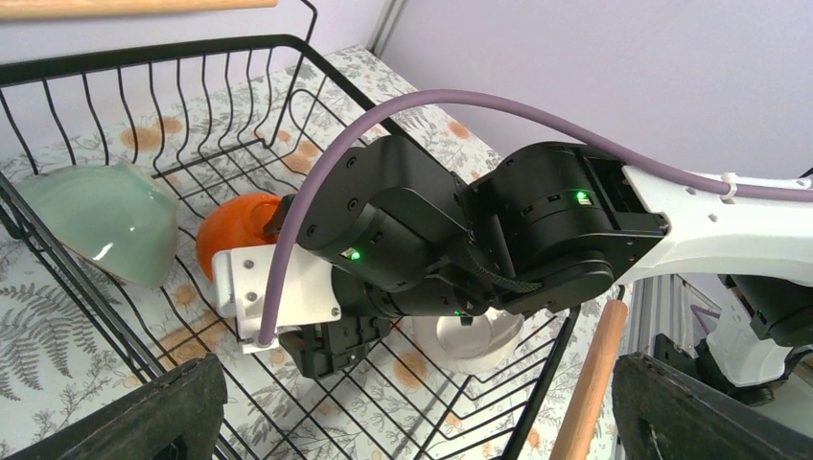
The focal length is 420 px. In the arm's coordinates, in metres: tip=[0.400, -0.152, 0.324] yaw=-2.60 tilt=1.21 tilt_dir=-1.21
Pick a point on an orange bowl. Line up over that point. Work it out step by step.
Orange bowl: pixel (229, 230)
Where the gripper would land: below the image
Error right in the image ≈ -0.066 m
Error up in the image ≈ 0.167 m
Image right, in the arm's axes = (cos(yaw), sin(yaw)) = (cos(-2.60), sin(-2.60)) = (-0.857, -0.516)
Image up, in the arm's axes = (-sin(yaw), cos(yaw)) = (0.516, -0.857)
Move = error right × image right + error up × image up = -0.066 × (-0.857, -0.516) + 0.167 × (0.516, -0.857) = (0.143, -0.109) m
Target = tip + move = (0.400, -0.152) + (0.143, -0.109) = (0.543, -0.261) m
Length of the move = √(0.143² + (-0.109)²) = 0.180 m
Lined up before moving (within 0.02 m)? 0.180 ≥ 0.02, so no
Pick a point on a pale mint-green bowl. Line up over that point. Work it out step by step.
Pale mint-green bowl: pixel (105, 208)
Where the gripper would land: below the image
Error right in the image ≈ -0.151 m
Error up in the image ≈ 0.169 m
Image right, in the arm's axes = (cos(yaw), sin(yaw)) = (cos(-2.60), sin(-2.60)) = (-0.857, -0.516)
Image up, in the arm's axes = (-sin(yaw), cos(yaw)) = (0.516, -0.857)
Move = error right × image right + error up × image up = -0.151 × (-0.857, -0.516) + 0.169 × (0.516, -0.857) = (0.217, -0.067) m
Target = tip + move = (0.400, -0.152) + (0.217, -0.067) = (0.617, -0.219) m
Length of the move = √(0.217² + (-0.067)²) = 0.227 m
Lined up before moving (within 0.02 m)? 0.227 ≥ 0.02, so no
